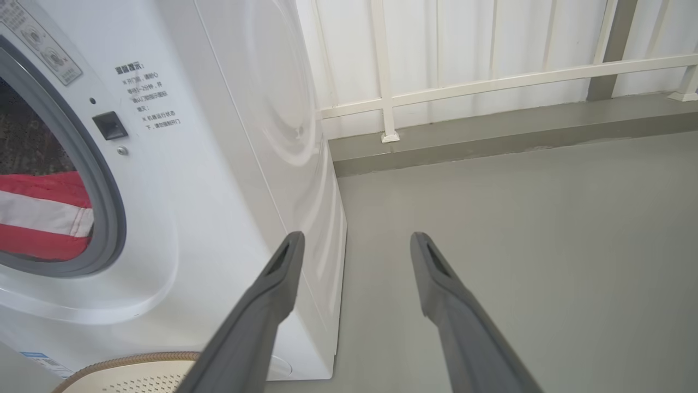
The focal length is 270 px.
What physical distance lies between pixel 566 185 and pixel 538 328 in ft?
1.73

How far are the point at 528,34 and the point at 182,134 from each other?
124.3 cm

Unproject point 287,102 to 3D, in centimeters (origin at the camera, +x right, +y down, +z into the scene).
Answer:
(-8.5, -16.7, 38.3)

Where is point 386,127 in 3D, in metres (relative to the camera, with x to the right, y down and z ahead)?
(0.168, -0.376, 1.105)

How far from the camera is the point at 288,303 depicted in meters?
0.09

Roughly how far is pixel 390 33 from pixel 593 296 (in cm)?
102.4

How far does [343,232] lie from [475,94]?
80.2cm

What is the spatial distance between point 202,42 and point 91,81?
0.311 ft

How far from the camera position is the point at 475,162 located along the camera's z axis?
3.244 ft

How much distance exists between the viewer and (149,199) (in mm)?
265

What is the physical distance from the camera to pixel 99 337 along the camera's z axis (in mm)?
401

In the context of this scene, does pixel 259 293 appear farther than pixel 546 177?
No

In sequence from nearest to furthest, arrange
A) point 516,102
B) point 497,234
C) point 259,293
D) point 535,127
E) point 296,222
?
point 259,293, point 296,222, point 497,234, point 535,127, point 516,102

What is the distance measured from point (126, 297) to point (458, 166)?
99.9 cm

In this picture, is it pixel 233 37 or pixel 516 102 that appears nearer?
pixel 233 37

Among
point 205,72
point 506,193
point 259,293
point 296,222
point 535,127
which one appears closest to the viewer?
point 259,293

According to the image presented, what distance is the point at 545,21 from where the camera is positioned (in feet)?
2.99

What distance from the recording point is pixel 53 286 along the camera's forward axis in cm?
36.5

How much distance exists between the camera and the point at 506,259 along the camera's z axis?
0.60 meters

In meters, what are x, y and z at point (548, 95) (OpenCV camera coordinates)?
(0.875, -0.535, 1.122)

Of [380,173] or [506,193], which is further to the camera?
[380,173]

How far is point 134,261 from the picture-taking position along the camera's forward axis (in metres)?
0.32

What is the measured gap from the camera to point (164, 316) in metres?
0.35
